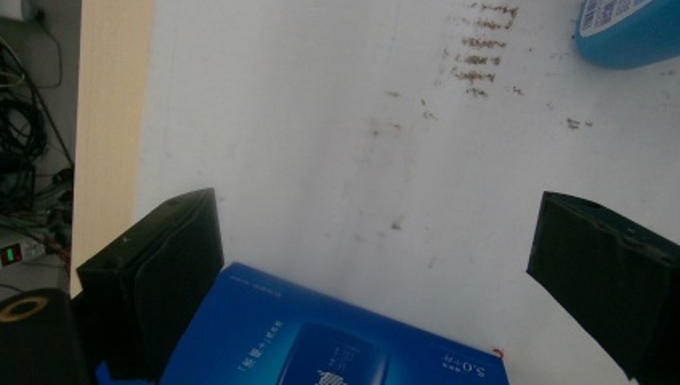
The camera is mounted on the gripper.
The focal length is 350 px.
pixel 95,174 depth value	0.37 metres
pixel 225,68 depth value	0.29 metres
pixel 639,106 depth value	0.23 metres
pixel 324,56 depth value	0.27 metres
pixel 533,268 depth value	0.10 metres
pixel 360,336 depth value	0.26 metres
distance from camera to pixel 348,355	0.24 metres
pixel 639,106 to pixel 348,355 straight line	0.25 metres
